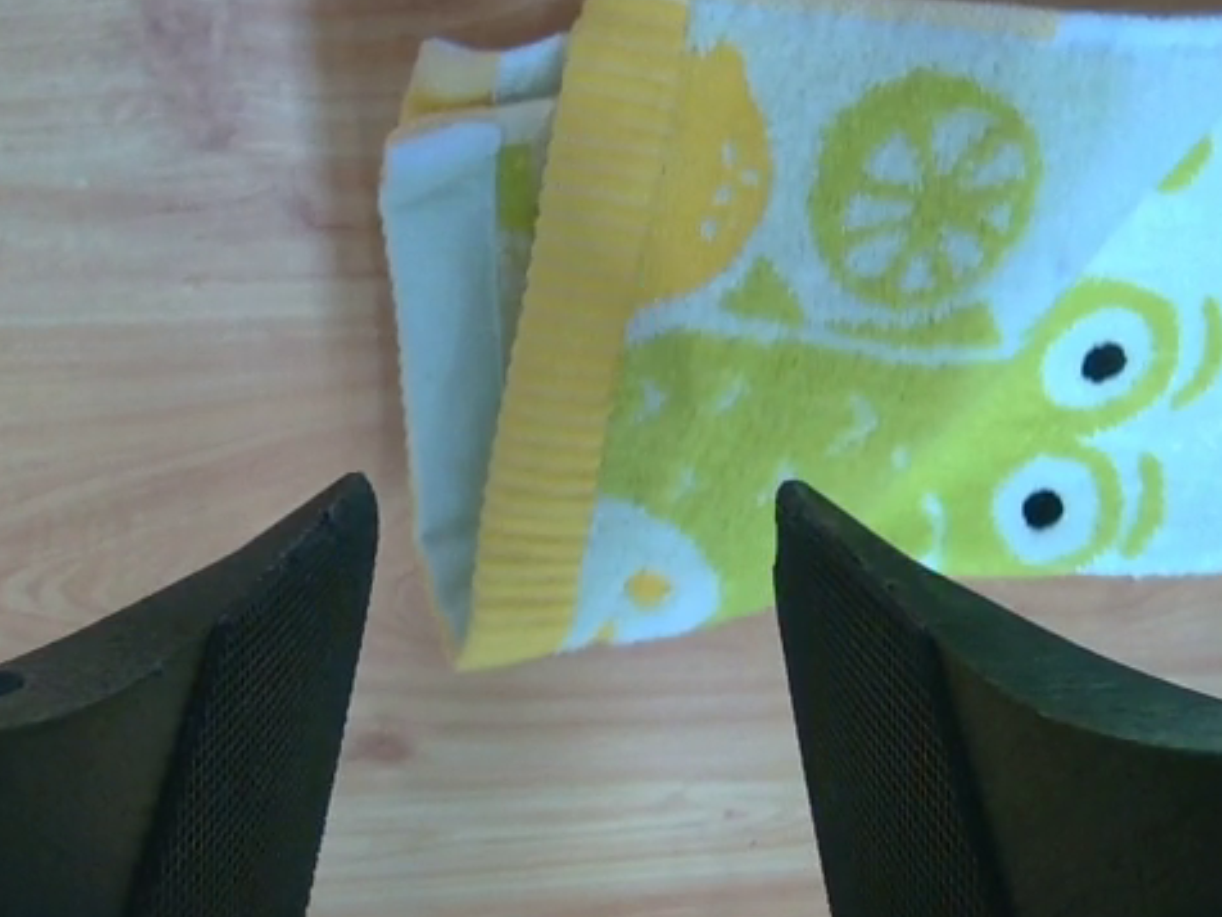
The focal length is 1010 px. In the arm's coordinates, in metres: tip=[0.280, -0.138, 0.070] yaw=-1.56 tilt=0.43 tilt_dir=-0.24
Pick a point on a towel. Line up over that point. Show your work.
Towel: pixel (1020, 278)
Spot straight below the gripper: (556, 431)
Offset right in the image ≈ 0.084 m
Offset up in the image ≈ 0.022 m
Image right, in the arm's axes = (cos(yaw), sin(yaw)) = (cos(-1.56), sin(-1.56)) = (0.011, -1.000)
Image up, in the arm's axes = (-sin(yaw), cos(yaw)) = (1.000, 0.011)
Move = offset right * image right + offset up * image up = 0.084 * (0.011, -1.000) + 0.022 * (1.000, 0.011) = (0.023, -0.084) m
Target = tip + move = (0.280, -0.138) + (0.023, -0.084) = (0.303, -0.222) m
Distance to move = sqrt(0.023^2 + (-0.084)^2) = 0.087 m
Lined up already (within 0.02 m)? 0.087 >= 0.02, so no
